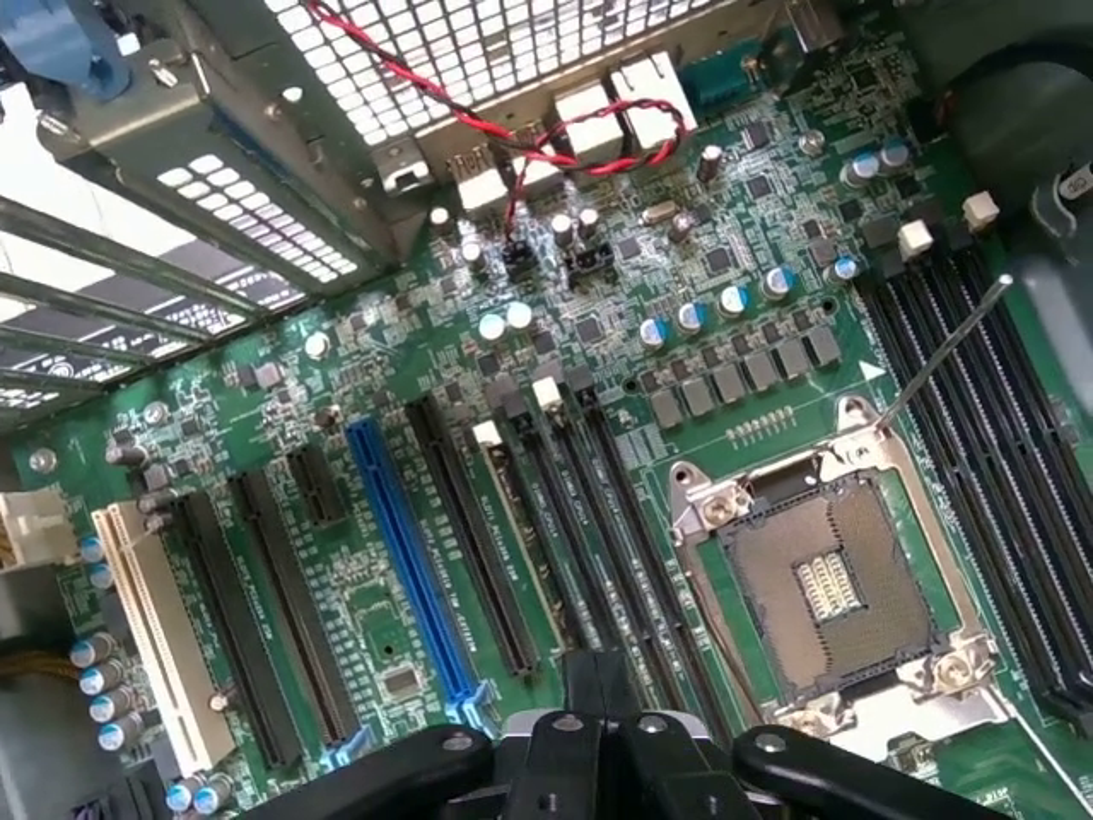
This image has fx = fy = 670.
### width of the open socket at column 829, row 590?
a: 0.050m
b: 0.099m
a: 0.050m

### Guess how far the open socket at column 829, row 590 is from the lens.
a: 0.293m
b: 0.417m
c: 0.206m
c: 0.206m

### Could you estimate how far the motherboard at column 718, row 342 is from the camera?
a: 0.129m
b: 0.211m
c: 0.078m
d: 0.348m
b: 0.211m

